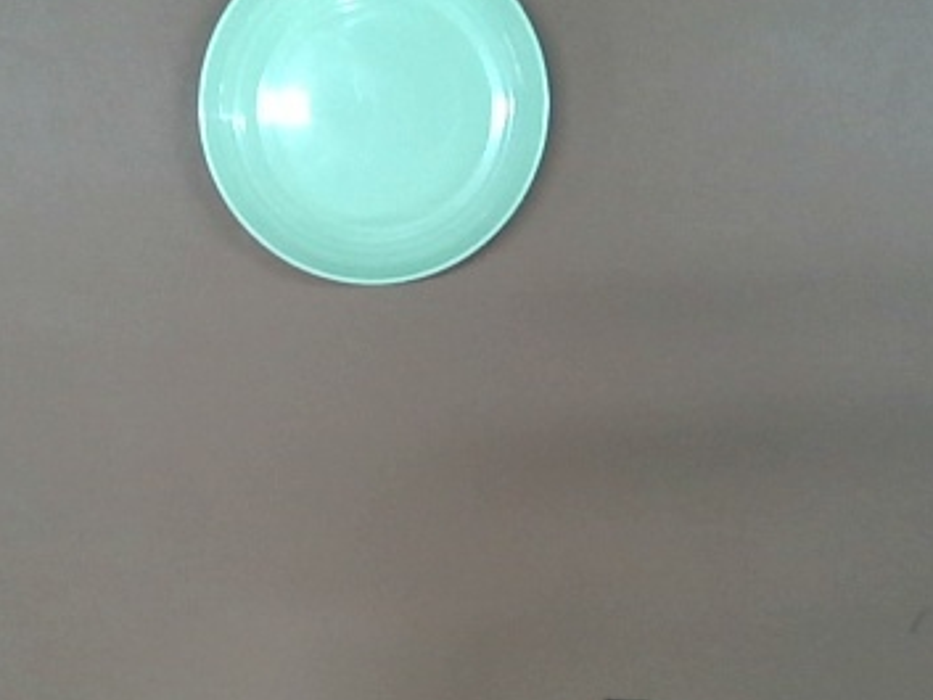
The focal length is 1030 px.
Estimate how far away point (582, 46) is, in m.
0.597
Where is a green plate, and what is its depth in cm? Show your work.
Pixel: (373, 77)
Edge pixels: (199, 105), (548, 105)
Span in pixels = 548 - 199 = 349 px
True span: about 19.9 cm
Distance = focal length * true span / span in pixels = 1030 * 19.9 / 349 = 58.7 cm
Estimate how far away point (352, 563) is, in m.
0.662
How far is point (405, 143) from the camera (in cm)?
60.5
